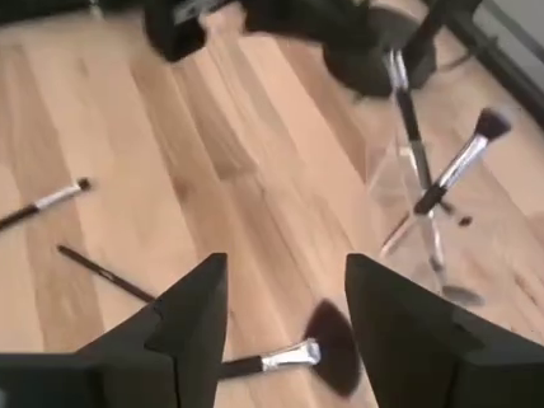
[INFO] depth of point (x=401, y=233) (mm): 385
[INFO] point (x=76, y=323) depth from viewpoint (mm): 313
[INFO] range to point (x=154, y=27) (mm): 238
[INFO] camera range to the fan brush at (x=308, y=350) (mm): 319
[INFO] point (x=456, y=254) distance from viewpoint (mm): 381
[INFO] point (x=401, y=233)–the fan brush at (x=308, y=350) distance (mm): 141
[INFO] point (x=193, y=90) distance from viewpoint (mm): 441
